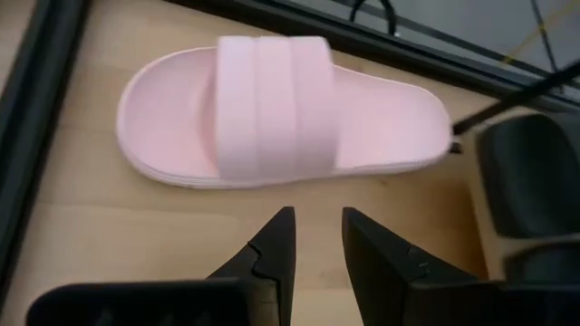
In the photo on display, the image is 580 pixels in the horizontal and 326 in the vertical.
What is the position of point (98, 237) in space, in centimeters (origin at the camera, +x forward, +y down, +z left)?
(16.4, 4.1, 11.0)

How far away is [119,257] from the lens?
0.165 metres

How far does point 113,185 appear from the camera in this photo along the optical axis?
0.175 meters

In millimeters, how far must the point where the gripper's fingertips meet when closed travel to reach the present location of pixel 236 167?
78

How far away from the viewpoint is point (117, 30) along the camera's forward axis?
0.666 ft

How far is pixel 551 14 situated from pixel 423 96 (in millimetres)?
3303

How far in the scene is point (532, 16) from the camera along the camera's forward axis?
92.46 inches

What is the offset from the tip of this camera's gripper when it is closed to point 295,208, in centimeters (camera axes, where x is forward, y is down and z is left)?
(10.4, 1.2, 0.8)

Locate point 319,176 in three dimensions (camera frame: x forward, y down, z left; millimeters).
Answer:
(199, 7, -18)

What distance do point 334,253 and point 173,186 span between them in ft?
0.399

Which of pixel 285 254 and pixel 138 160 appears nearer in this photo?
pixel 285 254

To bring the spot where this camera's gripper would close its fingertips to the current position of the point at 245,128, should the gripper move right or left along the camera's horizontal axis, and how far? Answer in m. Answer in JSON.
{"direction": "left", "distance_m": 0.037}

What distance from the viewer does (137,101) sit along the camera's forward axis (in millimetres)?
166

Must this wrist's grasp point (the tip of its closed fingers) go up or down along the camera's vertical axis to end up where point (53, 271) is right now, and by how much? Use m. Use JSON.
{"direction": "down", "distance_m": 0.036}

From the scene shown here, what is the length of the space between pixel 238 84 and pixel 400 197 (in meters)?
0.165

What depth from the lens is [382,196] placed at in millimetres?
245

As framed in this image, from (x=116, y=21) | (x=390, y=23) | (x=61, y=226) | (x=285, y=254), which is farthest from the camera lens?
(x=390, y=23)

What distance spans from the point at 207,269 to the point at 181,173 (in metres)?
0.062

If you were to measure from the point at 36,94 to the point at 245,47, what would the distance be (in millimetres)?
119

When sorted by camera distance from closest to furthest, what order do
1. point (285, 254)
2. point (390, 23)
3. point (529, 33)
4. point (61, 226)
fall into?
point (285, 254), point (61, 226), point (390, 23), point (529, 33)

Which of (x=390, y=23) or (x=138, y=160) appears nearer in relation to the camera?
(x=138, y=160)

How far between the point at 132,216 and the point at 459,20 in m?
2.388

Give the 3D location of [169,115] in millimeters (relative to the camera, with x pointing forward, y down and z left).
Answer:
(168, -29, 71)

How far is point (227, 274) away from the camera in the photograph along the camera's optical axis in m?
0.061

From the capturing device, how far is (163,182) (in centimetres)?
17.3

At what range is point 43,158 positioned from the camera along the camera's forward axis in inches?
6.40

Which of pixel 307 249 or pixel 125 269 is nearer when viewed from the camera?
pixel 125 269
